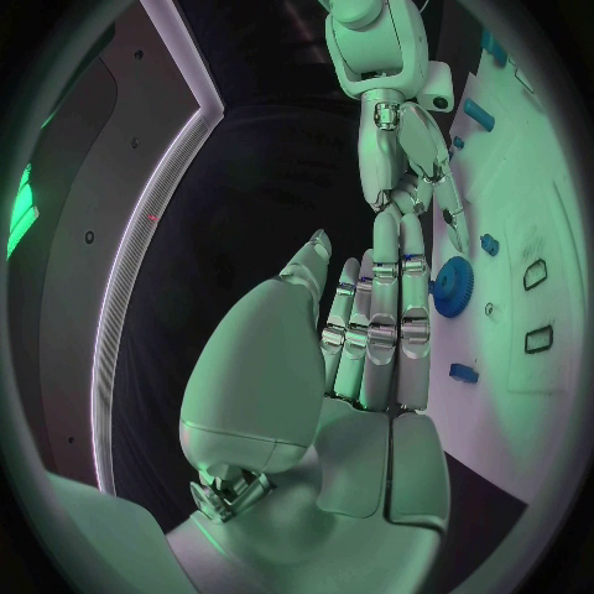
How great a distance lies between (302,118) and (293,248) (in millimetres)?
776

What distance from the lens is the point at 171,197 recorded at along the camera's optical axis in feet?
3.22

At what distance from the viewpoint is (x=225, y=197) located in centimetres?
81.8

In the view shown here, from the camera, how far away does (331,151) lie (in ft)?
2.41

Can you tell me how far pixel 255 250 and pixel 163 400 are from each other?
0.78 metres

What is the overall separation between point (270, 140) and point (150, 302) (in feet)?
3.58

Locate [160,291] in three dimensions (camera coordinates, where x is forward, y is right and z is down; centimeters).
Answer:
(79.1, -82.6, -3.2)

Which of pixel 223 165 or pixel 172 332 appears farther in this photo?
pixel 223 165

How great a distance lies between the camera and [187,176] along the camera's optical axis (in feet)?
3.23

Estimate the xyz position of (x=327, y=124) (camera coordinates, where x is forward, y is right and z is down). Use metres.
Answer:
(0.784, 0.161, -0.823)

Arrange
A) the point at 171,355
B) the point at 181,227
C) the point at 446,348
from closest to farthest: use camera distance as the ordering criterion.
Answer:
1. the point at 446,348
2. the point at 171,355
3. the point at 181,227

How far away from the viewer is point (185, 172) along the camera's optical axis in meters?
1.01

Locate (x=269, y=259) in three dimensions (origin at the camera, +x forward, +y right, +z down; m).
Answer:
(0.682, -0.127, -0.129)

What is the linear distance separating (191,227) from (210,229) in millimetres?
182

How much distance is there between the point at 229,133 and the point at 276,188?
30.26 inches

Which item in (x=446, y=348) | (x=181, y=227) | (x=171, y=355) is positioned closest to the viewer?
(x=446, y=348)

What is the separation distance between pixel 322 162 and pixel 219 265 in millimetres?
640

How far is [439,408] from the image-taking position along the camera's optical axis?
131 mm

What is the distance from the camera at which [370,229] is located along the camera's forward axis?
619mm

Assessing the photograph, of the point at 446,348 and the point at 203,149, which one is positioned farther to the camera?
the point at 203,149

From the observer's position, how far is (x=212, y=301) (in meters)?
0.70

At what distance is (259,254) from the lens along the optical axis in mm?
696
